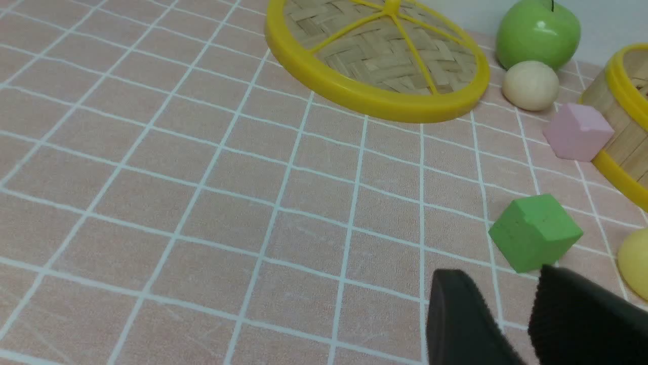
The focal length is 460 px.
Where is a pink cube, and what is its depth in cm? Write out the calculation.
Position in the image: (579, 132)
Edge pixels: (558, 156), (595, 110)
Span in pixels = sqrt((595 - 558)^2 + (156 - 110)^2) = 59 px
True span ≈ 5.1 cm
Distance from the camera = focal length * true span / span in pixels = 460 * 5.1 / 59 = 39.8 cm
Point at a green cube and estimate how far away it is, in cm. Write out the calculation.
Position in the image: (534, 232)
Edge pixels: (504, 256), (562, 207)
Span in pixels = sqrt((562 - 504)^2 + (256 - 207)^2) = 76 px
True span ≈ 4.6 cm
Distance from the camera = focal length * true span / span in pixels = 460 * 4.6 / 76 = 27.8 cm
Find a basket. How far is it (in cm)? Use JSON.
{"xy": [615, 94], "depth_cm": 38.9}
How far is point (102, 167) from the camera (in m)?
0.26
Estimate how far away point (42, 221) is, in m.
0.22
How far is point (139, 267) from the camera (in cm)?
22.1
